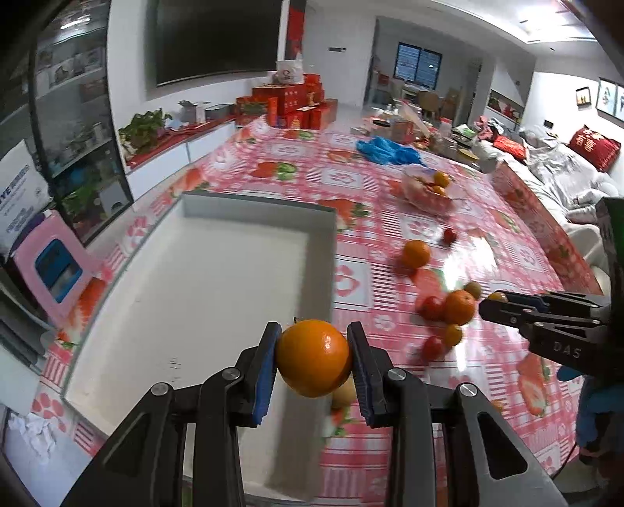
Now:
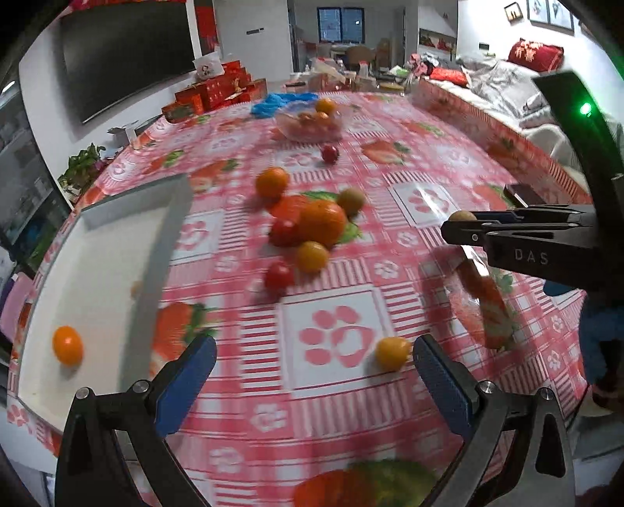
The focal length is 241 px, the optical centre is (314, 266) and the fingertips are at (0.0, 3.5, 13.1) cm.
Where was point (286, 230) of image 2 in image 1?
[438, 308]
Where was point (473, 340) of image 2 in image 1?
[526, 408]
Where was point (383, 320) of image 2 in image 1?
[485, 388]
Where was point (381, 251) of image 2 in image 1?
[486, 337]
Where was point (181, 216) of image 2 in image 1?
[332, 255]
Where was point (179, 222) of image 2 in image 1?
[331, 262]
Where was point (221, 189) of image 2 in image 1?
[358, 236]
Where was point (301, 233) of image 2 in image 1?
[448, 315]
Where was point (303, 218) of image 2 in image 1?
[449, 301]
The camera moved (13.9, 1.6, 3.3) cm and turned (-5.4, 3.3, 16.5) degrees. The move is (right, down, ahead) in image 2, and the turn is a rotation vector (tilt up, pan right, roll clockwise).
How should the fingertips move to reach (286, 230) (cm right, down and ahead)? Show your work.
In image 1: (438, 308)
Lens distortion: too large to triangulate
Depth ≈ 19.4 cm
Right of the camera = (x - centre x) × depth / focal length = (286 - 314) × 19.4 / 241 = -2.3 cm
Down from the camera = (y - centre y) × depth / focal length = (230 - 266) × 19.4 / 241 = -2.9 cm
Offset = (right, down, depth) - fingertips = (-2.3, -2.9, 19.4) - (0.0, 3.5, 13.1) = (-2.3, -6.4, 6.3) cm
Between the fingers? no
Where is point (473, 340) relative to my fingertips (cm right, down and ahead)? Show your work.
In image 1: (526, 408)
Lens distortion: too large to triangulate
Depth ≈ 13.9 cm
Right of the camera ≈ 11.4 cm
Down from the camera ≈ 5.3 cm
Offset = (right, down, depth) - fingertips = (11.4, 5.3, 13.9) - (0.0, 3.5, 13.1) = (11.4, 1.8, 0.8) cm
Between the fingers? no
